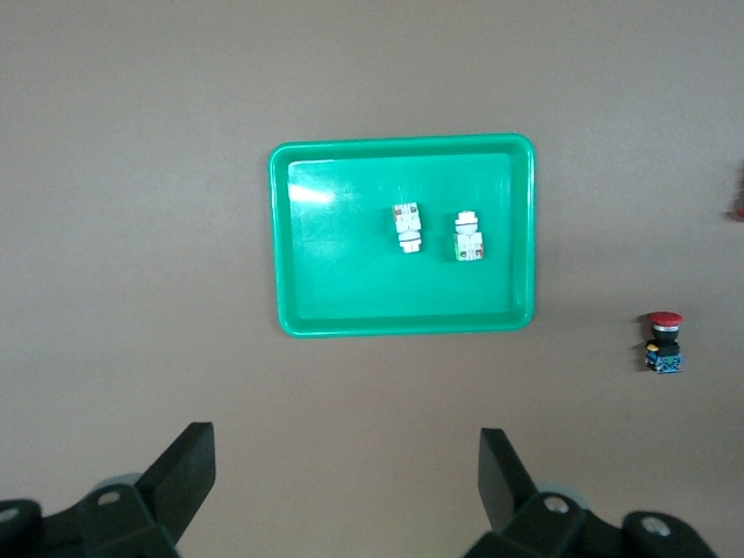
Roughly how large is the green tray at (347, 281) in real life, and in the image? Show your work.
Actual size ≈ 33.6 cm
Edge pixels: (274, 242), (534, 231)
Size in pixels = √((534 − 274)² + (242 − 231)²) = 260 px
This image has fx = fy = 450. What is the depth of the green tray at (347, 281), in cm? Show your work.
Distance = focal length × actual size ÷ size in pixels = 450 × 33.6 ÷ 260 = 58.2 cm
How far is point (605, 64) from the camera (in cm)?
57.0
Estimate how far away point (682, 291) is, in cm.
61.3
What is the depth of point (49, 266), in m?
0.616
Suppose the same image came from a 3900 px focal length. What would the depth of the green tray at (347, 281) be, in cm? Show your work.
Distance = focal length × actual size ÷ size in pixels = 3900 × 33.6 ÷ 260 = 504.0 cm
